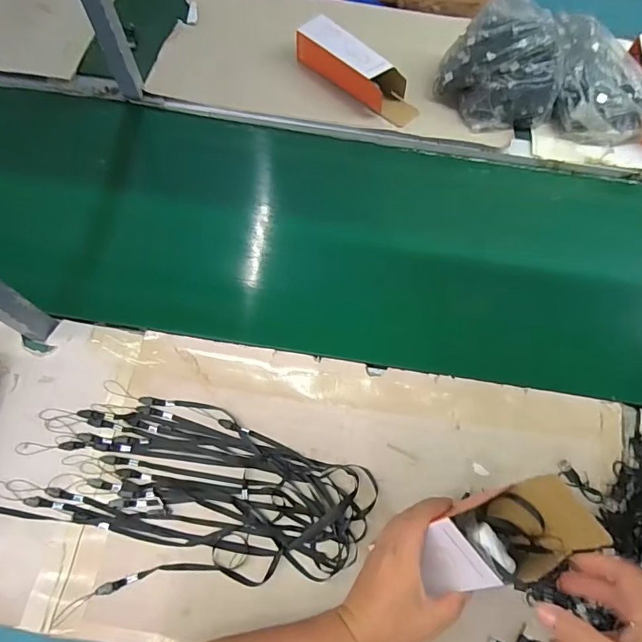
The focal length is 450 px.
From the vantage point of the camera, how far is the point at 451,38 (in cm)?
79.3

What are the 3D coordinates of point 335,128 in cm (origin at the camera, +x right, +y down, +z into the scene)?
(2.5, -34.1, 80.6)

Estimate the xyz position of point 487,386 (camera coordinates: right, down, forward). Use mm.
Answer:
(216, 86, 587)

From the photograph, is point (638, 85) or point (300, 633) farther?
point (638, 85)

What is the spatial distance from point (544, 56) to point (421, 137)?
0.211 m

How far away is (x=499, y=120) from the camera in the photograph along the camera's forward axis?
764mm

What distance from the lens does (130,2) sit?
0.819 m

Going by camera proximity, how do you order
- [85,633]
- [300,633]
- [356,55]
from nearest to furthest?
1. [300,633]
2. [85,633]
3. [356,55]

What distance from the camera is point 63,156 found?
694mm

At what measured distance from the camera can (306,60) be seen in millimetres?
803

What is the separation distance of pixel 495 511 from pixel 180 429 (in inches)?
14.36

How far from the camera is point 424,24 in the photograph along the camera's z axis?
0.809 meters

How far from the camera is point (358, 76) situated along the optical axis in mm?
753

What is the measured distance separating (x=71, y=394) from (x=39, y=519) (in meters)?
0.145

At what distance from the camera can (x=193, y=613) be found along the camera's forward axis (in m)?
0.472

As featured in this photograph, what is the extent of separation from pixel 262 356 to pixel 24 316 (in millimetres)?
288

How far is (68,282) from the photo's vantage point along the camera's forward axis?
63.2cm

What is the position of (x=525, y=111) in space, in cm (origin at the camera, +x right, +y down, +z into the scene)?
(33.6, -34.4, 75.4)

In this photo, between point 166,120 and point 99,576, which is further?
point 166,120

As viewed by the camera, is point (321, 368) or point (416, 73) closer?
point (321, 368)

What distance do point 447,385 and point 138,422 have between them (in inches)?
15.50

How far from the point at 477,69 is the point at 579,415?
1.830 ft

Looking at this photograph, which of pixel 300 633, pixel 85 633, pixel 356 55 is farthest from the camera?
pixel 356 55
